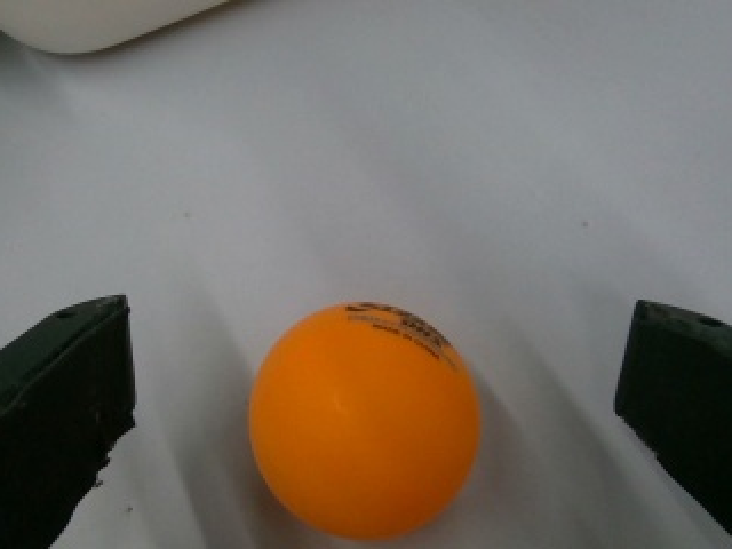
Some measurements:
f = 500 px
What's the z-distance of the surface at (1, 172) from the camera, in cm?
It's roughly 14.0 centimeters from the lens.
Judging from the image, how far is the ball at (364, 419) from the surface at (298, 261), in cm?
Approximately 6.1 centimeters.
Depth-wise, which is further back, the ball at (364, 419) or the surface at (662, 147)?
That would be the surface at (662, 147).
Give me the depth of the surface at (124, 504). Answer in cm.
Roughly 9.9 centimeters.
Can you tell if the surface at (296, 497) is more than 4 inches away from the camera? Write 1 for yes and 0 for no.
0
